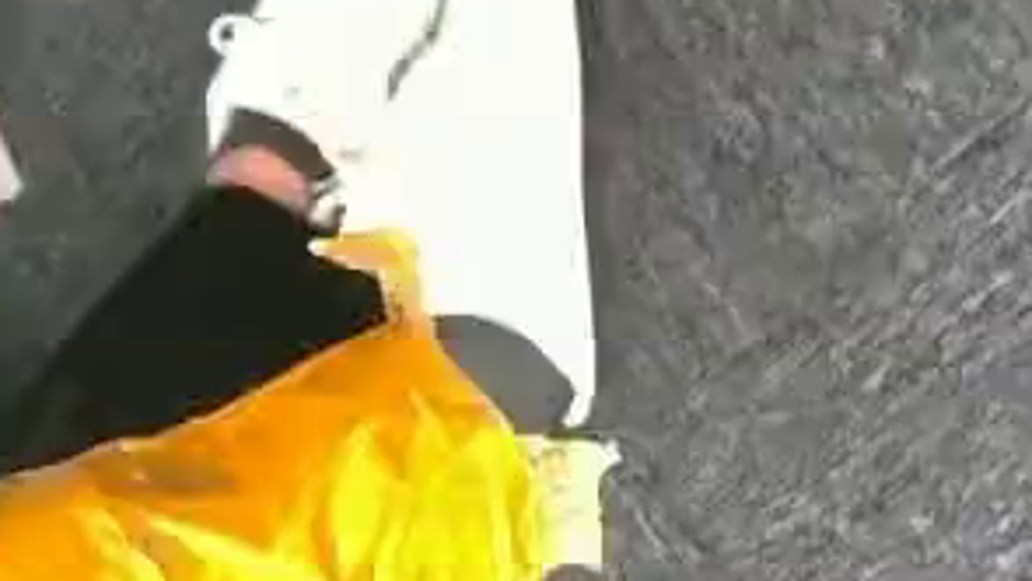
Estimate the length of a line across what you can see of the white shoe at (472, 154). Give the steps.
Physical size ≈ 9.7 cm
Edge pixels: (372, 160), (578, 148)
Size in the image = √((578 − 372)² + (160 − 148)²) = 206 px
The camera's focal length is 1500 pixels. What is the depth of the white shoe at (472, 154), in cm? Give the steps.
Depth = focal length × physical size ÷ size in the image = 1500 × 9.7 ÷ 206 = 70.6 cm
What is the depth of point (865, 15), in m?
0.68
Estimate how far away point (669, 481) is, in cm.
74.3
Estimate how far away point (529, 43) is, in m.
0.70
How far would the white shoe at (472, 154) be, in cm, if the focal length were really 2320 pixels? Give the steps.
Depth = focal length × physical size ÷ size in the image = 2320 × 9.7 ÷ 206 = 109.2 cm
